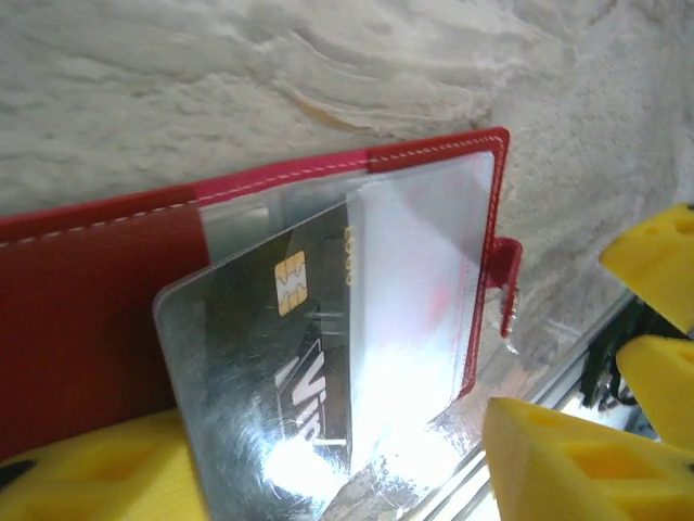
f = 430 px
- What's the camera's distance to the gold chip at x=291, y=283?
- 7.8 centimeters
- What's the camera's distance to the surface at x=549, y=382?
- 27.7 centimeters
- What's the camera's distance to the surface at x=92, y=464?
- 6.6 centimeters
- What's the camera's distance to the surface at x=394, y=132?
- 10.7 centimeters
